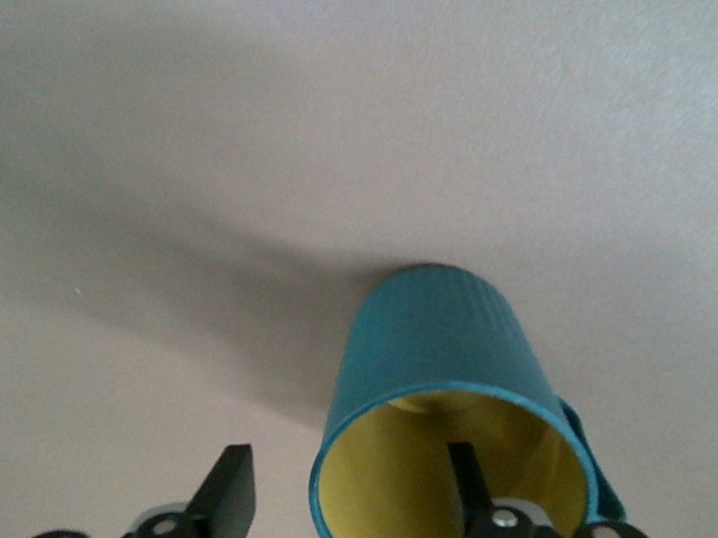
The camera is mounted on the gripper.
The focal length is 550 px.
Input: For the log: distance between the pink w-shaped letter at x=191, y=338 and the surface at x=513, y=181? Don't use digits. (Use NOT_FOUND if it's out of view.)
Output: NOT_FOUND
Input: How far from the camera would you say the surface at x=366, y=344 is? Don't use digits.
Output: Nineteen centimetres
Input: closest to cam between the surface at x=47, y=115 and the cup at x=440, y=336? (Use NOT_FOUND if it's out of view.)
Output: The cup at x=440, y=336
